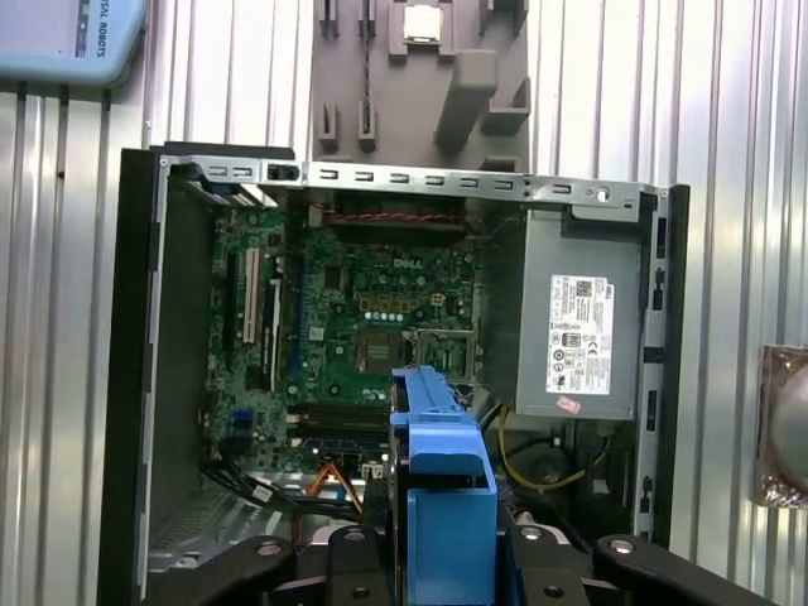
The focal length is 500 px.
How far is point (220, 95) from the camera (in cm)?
48.5
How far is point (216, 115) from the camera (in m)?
0.484
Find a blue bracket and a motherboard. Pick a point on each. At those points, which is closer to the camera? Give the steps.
Blue bracket: pixel (450, 520), depth ≈ 11.7 cm
Motherboard: pixel (318, 314), depth ≈ 46.7 cm
Comparison: 11.7 < 46.7
Closer to the camera: blue bracket
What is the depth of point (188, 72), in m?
0.484
